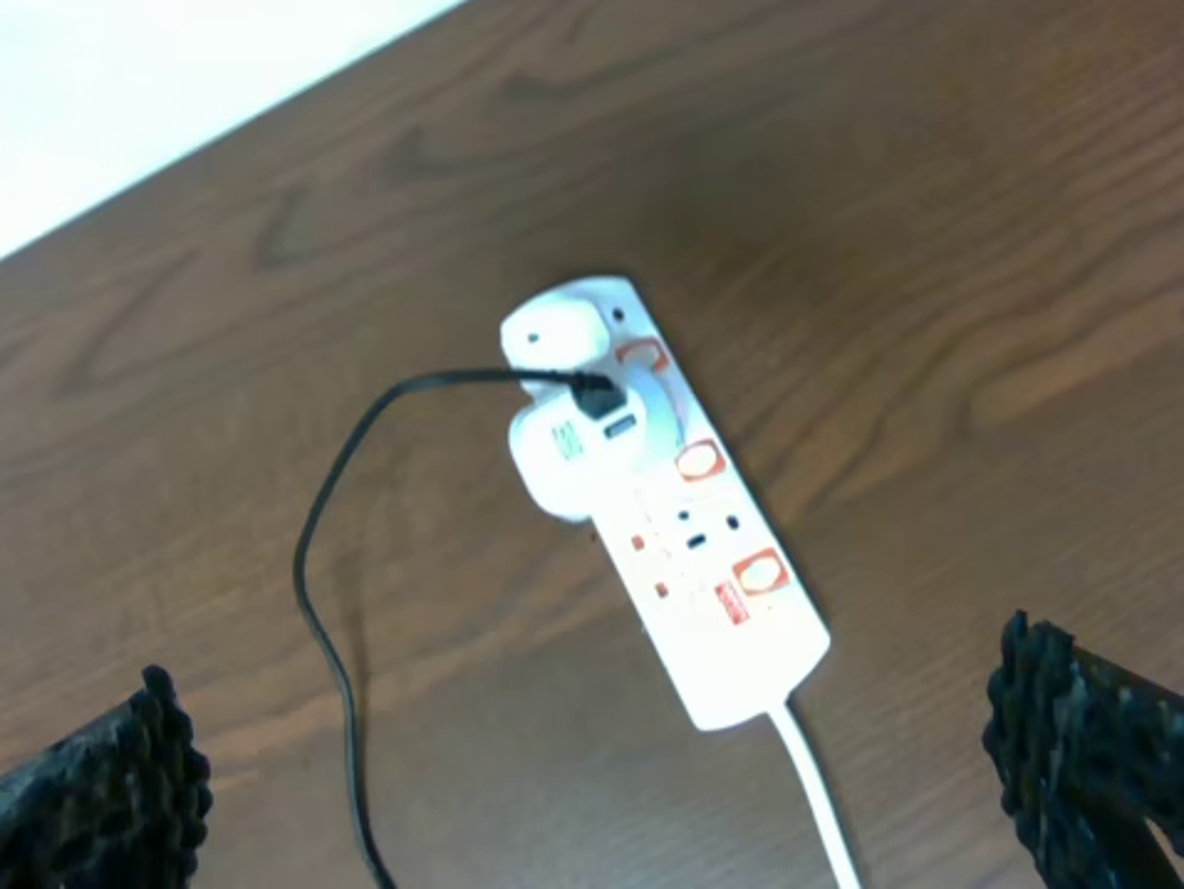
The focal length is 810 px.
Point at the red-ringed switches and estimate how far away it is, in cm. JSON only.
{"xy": [699, 461], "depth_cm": 34.7}
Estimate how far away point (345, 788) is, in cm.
36.6
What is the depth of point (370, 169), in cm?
44.8
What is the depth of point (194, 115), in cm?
46.3
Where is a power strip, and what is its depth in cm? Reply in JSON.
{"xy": [712, 555], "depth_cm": 33.5}
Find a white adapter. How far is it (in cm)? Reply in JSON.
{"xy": [573, 461], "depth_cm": 32.2}
